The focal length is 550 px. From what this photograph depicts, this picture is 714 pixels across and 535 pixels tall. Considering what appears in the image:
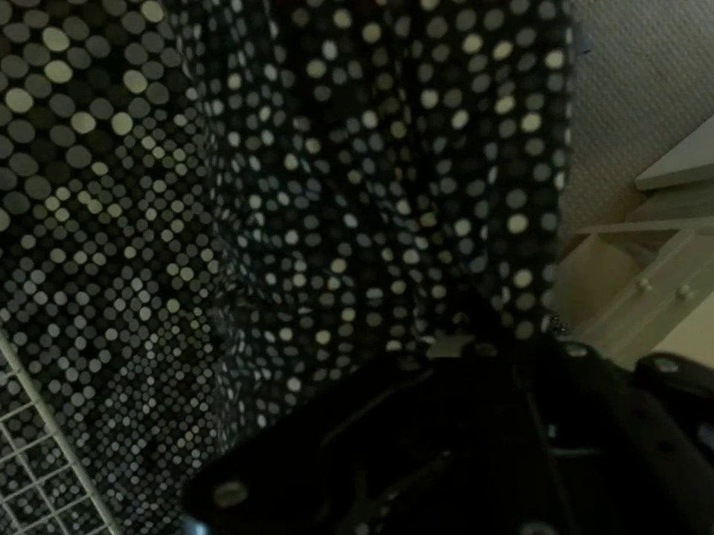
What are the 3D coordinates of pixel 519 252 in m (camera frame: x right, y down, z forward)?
(0.042, -0.004, 0.140)

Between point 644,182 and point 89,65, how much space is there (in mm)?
1166

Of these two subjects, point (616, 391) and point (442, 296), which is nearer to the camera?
point (616, 391)

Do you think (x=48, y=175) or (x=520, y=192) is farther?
(x=48, y=175)

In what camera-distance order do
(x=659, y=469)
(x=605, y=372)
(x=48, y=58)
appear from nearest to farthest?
(x=659, y=469)
(x=605, y=372)
(x=48, y=58)

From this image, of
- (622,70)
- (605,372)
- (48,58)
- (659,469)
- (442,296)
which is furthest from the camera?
(622,70)

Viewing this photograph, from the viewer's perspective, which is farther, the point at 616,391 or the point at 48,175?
the point at 48,175

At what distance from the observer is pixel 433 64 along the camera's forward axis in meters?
0.142

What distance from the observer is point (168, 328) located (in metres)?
0.586

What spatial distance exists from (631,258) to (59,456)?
1.153 metres

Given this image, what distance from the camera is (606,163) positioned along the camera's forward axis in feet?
4.143

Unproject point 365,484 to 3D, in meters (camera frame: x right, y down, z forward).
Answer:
(0.002, 0.042, 0.106)

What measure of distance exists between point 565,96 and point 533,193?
0.084 feet

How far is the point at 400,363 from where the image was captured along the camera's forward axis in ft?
0.392

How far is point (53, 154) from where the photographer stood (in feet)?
1.876

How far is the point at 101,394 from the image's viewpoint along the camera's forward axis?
0.590 m

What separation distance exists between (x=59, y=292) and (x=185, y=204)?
15.5 centimetres

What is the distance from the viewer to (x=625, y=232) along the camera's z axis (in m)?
1.114

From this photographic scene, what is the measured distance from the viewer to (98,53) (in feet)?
1.869

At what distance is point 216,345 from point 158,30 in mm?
330

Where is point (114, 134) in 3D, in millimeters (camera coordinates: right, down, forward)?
(-246, -135, 577)

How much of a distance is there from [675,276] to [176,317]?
705 millimetres

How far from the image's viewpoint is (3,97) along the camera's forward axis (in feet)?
1.848
